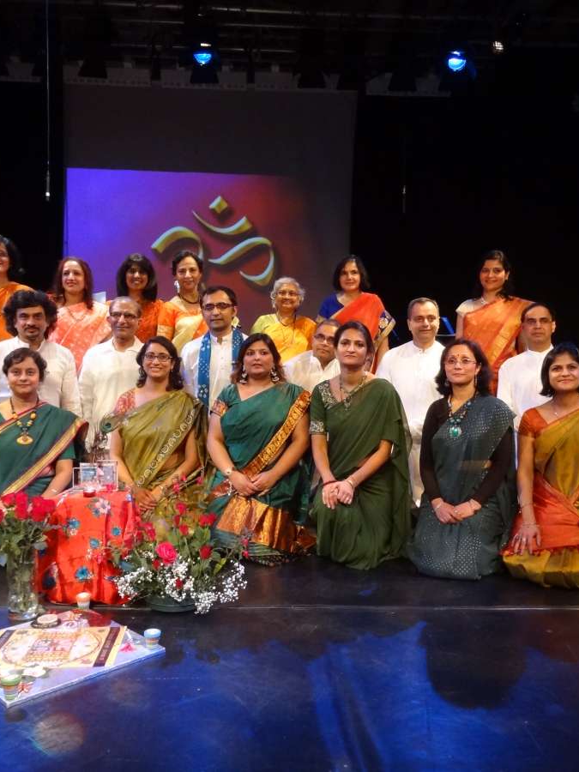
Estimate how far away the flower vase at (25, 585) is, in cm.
287.3
